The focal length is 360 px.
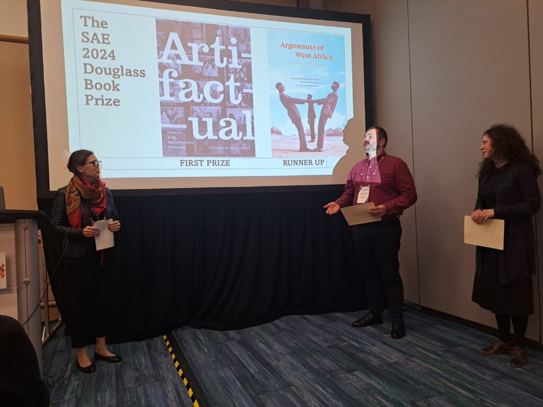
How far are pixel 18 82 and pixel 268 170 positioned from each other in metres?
2.48

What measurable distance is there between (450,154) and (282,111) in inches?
58.5

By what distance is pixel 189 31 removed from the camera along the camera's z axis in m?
3.09

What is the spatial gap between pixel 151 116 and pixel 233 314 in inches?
71.7

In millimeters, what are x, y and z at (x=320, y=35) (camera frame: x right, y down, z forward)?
(468, -1607, 3480)

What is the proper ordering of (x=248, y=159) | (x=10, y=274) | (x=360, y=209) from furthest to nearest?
(x=248, y=159) > (x=360, y=209) > (x=10, y=274)

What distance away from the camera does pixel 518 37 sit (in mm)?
2432

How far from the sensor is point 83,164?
2275mm

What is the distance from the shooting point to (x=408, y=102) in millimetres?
3432

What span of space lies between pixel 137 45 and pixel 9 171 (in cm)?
175

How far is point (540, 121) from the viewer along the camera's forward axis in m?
2.32

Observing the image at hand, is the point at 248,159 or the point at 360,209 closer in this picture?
the point at 360,209

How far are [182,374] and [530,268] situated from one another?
2207mm

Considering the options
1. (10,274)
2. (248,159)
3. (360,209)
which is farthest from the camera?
(248,159)

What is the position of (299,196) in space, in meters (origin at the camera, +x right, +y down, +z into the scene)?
(0.27, -0.07, 3.51)

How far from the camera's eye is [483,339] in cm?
261

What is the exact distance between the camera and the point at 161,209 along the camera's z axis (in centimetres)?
308

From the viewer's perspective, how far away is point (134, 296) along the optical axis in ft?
9.78

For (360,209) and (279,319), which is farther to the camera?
(279,319)

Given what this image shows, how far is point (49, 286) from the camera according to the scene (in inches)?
132

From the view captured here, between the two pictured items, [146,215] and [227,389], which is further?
[146,215]

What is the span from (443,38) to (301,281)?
2444 mm

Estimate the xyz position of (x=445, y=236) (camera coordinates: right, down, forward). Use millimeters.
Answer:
(1460, 279, 3064)
